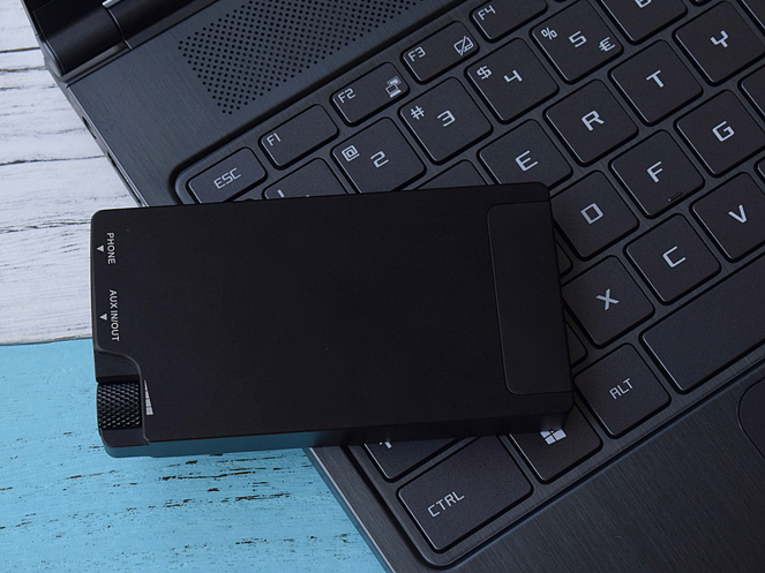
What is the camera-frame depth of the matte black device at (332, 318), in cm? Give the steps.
Edge pixels: (91, 336), (561, 306)
True size across the line of sight ~ 10.6 cm
Size in the image = sqrt((561 - 91)**2 + (336 - 306)**2) = 471 px
Focal length ~ 2100 px
Distance = focal length * true size / size in the image = 2100 * 10.6 / 471 = 47.3 cm
